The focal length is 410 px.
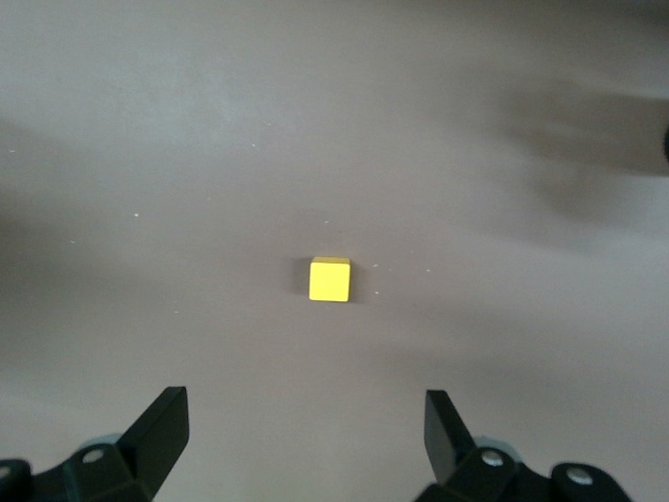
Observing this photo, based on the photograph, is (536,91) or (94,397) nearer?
(536,91)

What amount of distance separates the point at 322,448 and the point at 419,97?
51.7 centimetres

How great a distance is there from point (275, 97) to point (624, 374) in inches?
24.38

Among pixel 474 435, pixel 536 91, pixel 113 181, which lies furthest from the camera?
pixel 474 435

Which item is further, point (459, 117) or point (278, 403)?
point (278, 403)

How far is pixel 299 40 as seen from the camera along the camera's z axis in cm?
51.6

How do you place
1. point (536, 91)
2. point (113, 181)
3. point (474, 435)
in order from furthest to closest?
point (474, 435) → point (113, 181) → point (536, 91)

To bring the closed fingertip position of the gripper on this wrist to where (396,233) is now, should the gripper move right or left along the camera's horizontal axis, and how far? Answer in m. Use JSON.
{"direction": "right", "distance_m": 0.092}

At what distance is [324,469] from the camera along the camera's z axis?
611 mm

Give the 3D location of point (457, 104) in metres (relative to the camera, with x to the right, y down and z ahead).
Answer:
(0.155, -0.192, 0.521)

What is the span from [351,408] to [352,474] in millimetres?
109

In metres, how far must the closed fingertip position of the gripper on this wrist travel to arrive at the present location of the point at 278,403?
0.47

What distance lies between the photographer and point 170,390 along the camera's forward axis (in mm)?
152

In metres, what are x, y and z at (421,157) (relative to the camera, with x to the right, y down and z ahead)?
(0.112, -0.126, 0.534)

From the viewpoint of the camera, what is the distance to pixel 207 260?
567 millimetres

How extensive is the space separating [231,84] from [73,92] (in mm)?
215

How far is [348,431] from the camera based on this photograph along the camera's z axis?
1.966ft

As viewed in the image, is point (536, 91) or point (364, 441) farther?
point (364, 441)

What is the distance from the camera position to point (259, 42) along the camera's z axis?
518 millimetres

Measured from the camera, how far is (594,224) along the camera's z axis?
53.8 cm

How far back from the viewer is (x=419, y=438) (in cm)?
59.7

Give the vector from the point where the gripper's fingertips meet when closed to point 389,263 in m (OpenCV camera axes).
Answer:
(0.083, -0.045, 0.394)

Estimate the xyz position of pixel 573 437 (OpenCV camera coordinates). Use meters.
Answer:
(0.346, 0.271, 0.587)

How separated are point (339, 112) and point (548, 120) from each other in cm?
27.1

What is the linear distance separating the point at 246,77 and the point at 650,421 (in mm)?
744

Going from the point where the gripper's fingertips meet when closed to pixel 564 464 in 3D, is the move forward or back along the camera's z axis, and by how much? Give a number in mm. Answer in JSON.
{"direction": "back", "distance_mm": 62}

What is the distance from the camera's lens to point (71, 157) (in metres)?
0.55
